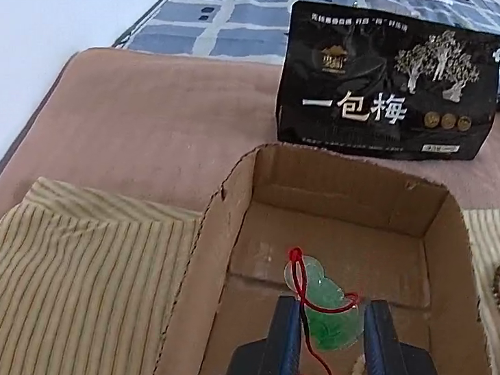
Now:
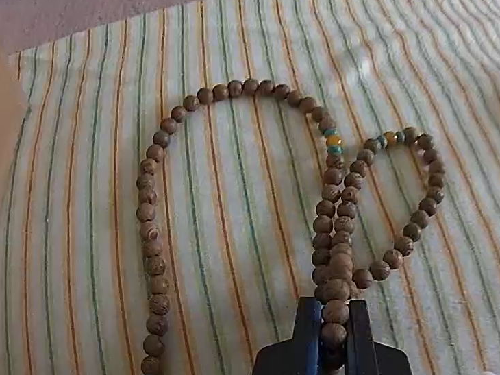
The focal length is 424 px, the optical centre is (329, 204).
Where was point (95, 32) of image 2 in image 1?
hidden
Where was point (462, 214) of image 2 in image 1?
out of view
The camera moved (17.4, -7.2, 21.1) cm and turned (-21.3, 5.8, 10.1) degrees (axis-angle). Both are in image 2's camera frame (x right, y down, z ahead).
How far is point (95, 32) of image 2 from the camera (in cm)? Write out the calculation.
In image 1: hidden, so can't triangulate
Estimated depth ≈ 17.1 cm
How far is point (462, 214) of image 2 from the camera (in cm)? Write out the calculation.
In image 1: out of view, so can't triangulate
Estimated depth ≈ 15.6 cm
